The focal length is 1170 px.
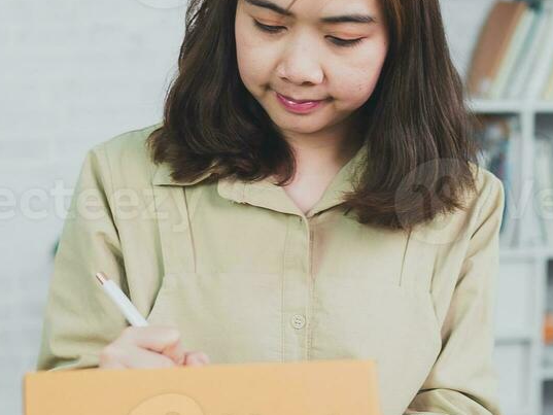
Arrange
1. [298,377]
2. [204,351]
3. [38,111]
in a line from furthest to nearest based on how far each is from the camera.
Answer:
[38,111]
[204,351]
[298,377]

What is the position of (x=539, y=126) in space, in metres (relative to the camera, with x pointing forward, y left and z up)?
(3.50, -0.77, 0.24)

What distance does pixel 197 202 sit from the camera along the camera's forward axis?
153 cm

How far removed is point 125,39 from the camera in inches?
126

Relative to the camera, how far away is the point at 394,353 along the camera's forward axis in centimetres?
151

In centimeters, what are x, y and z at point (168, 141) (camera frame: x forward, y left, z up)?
(155, 14, 9)

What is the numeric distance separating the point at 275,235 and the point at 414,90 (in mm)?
260

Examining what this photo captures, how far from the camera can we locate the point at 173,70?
305cm

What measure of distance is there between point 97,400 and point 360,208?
60 cm

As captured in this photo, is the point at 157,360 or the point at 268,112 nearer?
the point at 157,360

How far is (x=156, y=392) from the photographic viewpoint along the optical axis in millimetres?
1000

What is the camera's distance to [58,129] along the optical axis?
3180mm

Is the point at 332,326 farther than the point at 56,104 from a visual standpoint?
No

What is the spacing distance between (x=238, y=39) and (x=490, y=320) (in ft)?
1.65

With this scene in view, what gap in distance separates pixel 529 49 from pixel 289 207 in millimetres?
1900

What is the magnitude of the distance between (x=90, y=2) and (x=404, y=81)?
1.81m

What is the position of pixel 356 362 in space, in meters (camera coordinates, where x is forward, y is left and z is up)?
(1.05, -0.07, -0.14)

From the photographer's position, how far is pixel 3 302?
3195 mm

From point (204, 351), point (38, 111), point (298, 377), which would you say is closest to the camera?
point (298, 377)

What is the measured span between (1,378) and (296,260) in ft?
6.25

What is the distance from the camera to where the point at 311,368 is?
1041 mm

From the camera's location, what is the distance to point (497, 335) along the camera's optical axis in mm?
3253

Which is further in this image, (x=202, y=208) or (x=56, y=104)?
(x=56, y=104)
